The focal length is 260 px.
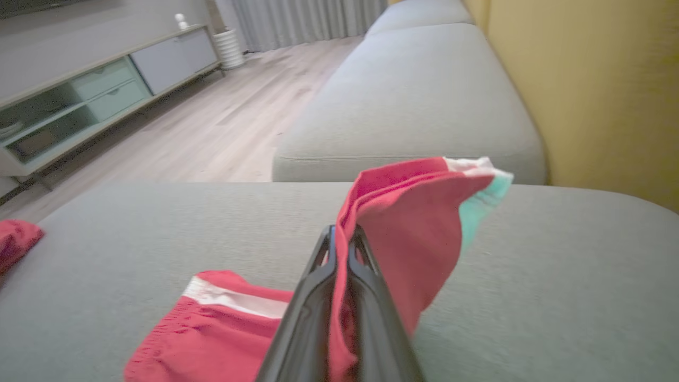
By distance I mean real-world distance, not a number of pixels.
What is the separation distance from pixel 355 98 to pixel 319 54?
242.6cm

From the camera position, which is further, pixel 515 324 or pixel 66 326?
pixel 66 326

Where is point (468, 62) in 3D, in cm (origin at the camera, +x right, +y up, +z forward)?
(36.6, 42.7, 73.4)

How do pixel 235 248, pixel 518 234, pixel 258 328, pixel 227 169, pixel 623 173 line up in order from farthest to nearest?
pixel 227 169 > pixel 623 173 > pixel 235 248 > pixel 518 234 > pixel 258 328

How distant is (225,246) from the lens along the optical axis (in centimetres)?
32.6

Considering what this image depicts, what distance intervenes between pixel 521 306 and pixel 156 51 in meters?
2.76

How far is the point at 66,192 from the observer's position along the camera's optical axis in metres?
1.46

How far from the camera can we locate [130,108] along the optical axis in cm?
189.7

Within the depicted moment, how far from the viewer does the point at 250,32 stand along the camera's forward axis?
10.815 ft

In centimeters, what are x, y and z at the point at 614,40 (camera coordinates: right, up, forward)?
(35.7, 22.4, 31.5)

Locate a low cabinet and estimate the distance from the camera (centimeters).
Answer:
(106, 89), 172.8 centimeters

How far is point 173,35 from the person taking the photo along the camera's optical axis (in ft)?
7.02

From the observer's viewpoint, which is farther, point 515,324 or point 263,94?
point 263,94

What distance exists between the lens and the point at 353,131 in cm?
55.8

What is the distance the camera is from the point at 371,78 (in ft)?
2.43

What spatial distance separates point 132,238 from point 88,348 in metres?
0.16

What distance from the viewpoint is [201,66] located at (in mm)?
2442

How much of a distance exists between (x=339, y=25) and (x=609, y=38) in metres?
3.37
